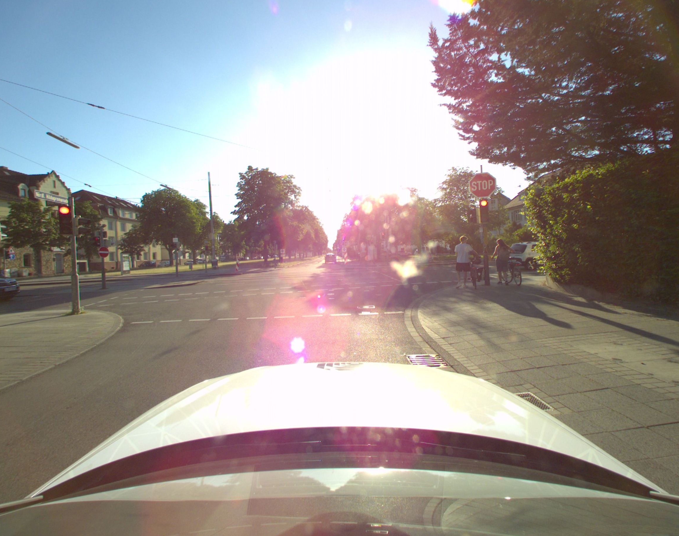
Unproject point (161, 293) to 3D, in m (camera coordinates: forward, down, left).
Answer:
(12.84, 1.11, 8.05)

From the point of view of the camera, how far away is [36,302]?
1173cm

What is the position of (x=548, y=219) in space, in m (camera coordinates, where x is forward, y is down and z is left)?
(7.82, -1.32, -5.71)

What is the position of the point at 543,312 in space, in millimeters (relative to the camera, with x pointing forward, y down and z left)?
(5923, 894, -4158)

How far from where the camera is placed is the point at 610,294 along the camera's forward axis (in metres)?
6.39

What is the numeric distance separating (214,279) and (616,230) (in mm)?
18734

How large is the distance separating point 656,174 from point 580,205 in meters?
1.40

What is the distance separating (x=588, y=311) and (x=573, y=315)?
48 cm

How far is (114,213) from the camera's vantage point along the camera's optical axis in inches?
2401

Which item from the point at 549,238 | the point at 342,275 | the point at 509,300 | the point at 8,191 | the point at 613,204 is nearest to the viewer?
the point at 613,204

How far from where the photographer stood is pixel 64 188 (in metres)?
49.3

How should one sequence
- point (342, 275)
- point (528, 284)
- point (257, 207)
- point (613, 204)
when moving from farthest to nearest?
point (257, 207)
point (342, 275)
point (528, 284)
point (613, 204)

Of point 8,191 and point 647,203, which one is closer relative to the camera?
point 647,203

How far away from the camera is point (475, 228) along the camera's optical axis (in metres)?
32.2

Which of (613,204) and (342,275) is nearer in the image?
(613,204)

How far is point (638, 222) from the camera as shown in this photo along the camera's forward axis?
532 cm

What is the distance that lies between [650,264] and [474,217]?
100ft

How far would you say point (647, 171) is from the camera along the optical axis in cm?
506

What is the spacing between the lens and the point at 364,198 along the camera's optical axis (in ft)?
151

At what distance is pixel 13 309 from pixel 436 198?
3764 centimetres

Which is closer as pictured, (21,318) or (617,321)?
(617,321)

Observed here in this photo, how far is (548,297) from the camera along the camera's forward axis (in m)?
7.26

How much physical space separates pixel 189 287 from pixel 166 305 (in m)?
5.45
